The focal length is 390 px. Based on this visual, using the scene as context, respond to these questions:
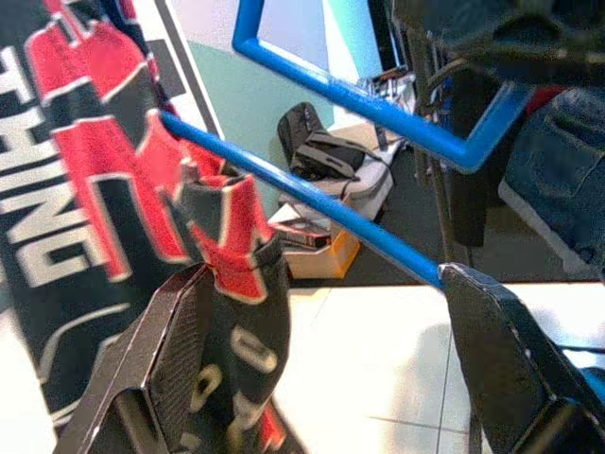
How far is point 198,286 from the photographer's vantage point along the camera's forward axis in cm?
9.2

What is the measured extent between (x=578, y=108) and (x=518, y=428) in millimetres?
653

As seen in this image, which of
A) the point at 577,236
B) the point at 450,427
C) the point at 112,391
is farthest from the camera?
the point at 450,427

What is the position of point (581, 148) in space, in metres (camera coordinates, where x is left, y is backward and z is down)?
(-0.430, -0.595, -0.117)

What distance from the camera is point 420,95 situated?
61.3 cm

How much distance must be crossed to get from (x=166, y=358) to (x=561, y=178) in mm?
727

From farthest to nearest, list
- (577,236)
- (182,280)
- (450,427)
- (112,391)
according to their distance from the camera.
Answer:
(450,427) → (577,236) → (182,280) → (112,391)

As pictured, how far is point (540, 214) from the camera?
677mm

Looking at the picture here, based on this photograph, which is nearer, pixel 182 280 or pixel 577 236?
pixel 182 280

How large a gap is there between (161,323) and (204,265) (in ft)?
0.08

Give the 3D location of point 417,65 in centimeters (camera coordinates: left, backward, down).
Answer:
(-17.4, -59.5, -24.5)

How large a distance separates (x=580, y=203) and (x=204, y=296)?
0.70 m

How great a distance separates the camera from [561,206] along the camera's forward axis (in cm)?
64.4

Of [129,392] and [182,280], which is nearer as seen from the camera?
[129,392]

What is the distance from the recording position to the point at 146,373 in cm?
6.9

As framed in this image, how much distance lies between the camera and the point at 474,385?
0.09 metres

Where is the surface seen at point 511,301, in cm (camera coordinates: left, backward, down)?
(-4.5, -8.4, 1.7)

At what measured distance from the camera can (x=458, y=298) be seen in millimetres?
98

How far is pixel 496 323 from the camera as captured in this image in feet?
0.26

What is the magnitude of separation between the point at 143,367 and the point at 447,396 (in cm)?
107.1

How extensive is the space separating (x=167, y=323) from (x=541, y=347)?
0.07 metres

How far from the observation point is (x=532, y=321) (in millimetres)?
78
